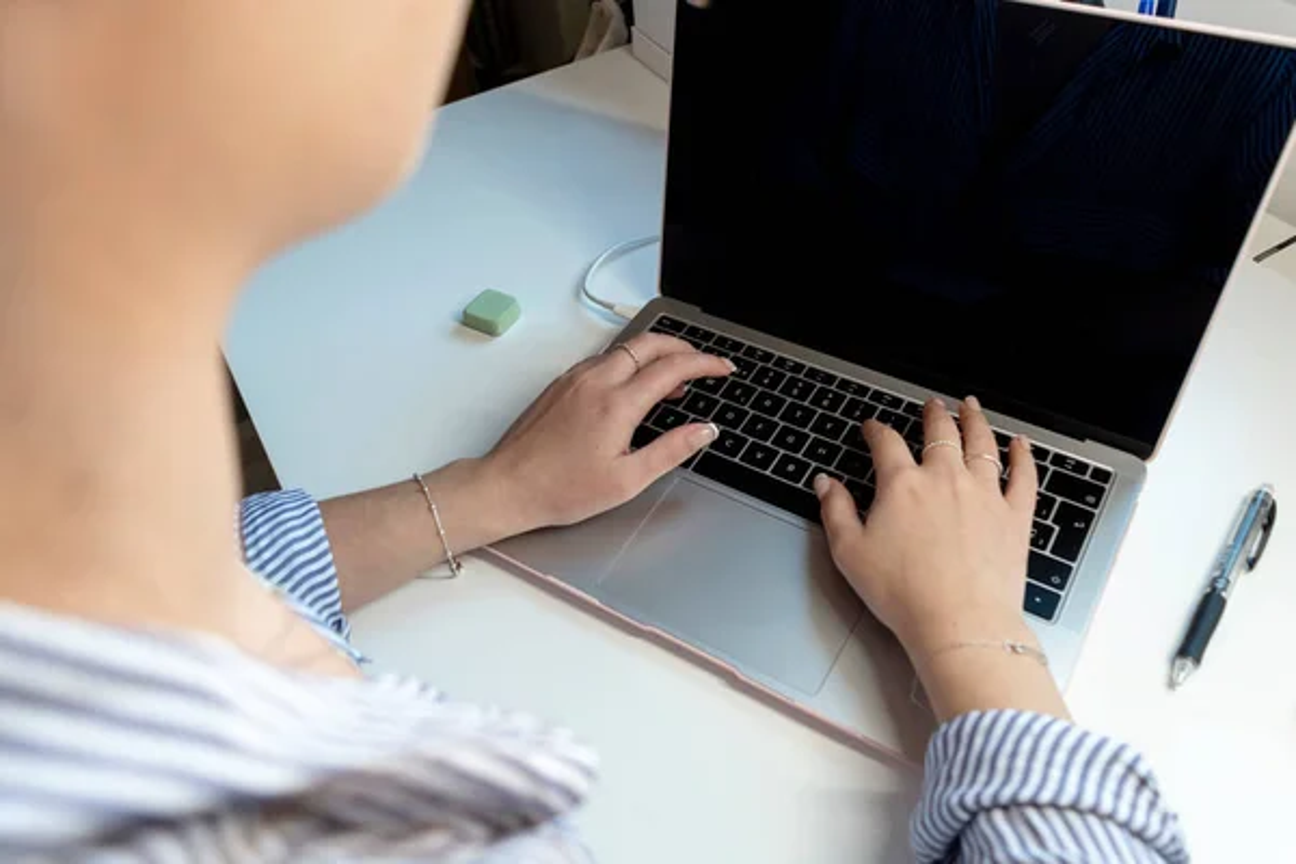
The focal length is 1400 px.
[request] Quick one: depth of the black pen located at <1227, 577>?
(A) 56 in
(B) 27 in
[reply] B
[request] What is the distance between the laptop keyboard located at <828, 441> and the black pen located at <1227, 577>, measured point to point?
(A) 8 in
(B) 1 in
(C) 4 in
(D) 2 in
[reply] A
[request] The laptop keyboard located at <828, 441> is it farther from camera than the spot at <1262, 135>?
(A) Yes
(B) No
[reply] A
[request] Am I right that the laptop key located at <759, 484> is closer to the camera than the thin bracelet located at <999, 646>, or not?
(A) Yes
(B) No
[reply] B
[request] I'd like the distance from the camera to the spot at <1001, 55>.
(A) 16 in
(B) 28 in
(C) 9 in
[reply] B
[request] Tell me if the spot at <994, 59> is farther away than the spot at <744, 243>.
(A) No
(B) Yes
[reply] A
